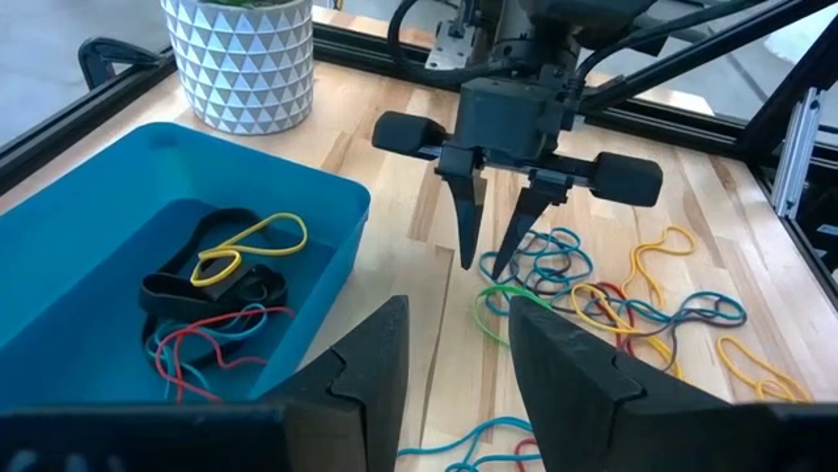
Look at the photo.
Calculate the gripper-frame translation, excluding approach, that aligns the gripper with the white plant pot at pixel [242, 47]. (in cm) Roughly is fine. Answer: About 17 cm to the left and 9 cm up.
Left or right of the claw is the teal bin at pixel [94, 234]? Answer: Looks like left.
By how much should the gripper move forward to bring its tips level with the white plant pot at pixel [242, 47], in cm? Roughly is fine. Answer: Around 30 cm to go.
how much further does the gripper need to advance to be level with the teal bin at pixel [94, 234]
(in cm) Roughly is fine. Answer: 18 cm from the fingertips.
